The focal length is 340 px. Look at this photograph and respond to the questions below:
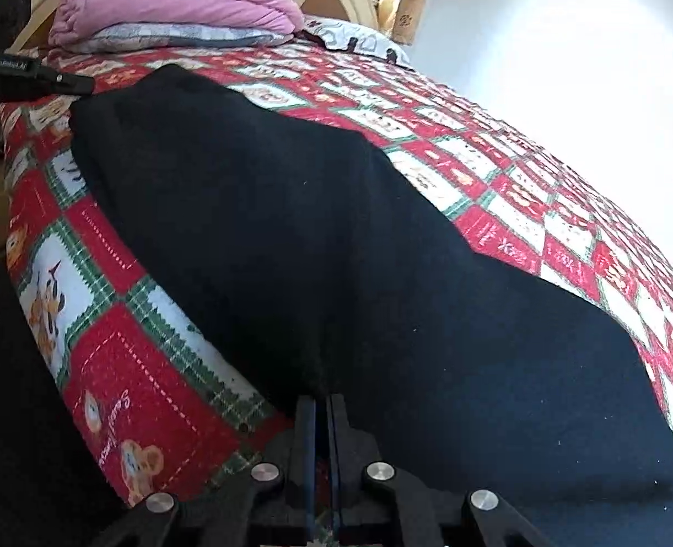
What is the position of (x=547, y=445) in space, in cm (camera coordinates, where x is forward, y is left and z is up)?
(12.0, -10.0, -7.5)

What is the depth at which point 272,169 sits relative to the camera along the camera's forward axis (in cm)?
18.6

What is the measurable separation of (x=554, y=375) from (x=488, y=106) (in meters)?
2.357

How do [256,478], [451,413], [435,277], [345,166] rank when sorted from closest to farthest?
[256,478] → [451,413] → [435,277] → [345,166]

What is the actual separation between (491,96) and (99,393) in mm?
2475

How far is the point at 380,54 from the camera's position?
44.23 inches

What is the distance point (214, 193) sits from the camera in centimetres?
17.0

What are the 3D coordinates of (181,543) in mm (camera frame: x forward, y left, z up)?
(50, 33, -58)

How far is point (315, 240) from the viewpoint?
0.525 feet

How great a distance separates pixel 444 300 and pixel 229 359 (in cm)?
10.2

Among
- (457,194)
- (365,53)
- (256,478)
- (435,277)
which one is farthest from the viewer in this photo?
(365,53)

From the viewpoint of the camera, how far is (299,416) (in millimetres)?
101

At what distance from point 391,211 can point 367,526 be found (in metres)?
0.160

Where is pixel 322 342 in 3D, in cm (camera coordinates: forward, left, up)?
(13.2, 0.6, -2.7)

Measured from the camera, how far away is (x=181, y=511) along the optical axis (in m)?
0.056

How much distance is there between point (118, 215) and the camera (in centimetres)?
16.6

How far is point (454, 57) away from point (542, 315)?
241.3cm

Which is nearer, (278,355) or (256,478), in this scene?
(256,478)

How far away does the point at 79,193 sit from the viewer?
0.600 feet

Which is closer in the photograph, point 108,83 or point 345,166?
point 345,166

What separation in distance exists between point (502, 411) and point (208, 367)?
12.9 cm

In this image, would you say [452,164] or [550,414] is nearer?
[550,414]

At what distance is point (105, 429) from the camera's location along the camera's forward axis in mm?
113
